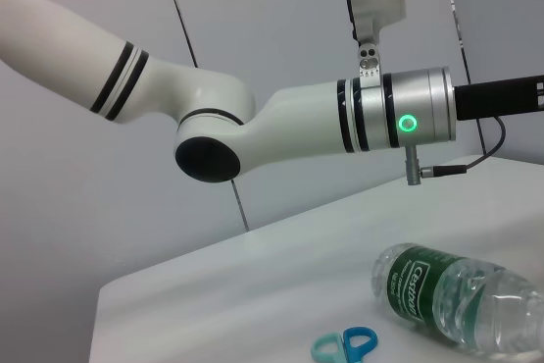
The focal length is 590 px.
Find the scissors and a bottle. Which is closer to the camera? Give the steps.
Scissors: pixel (347, 359), depth ~ 45.2 cm
Bottle: pixel (484, 306), depth ~ 39.3 cm
Compare the depths: 39.3 < 45.2
Closer to the camera: bottle
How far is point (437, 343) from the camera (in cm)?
44.6
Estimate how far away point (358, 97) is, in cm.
41.4
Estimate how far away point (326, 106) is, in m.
0.42
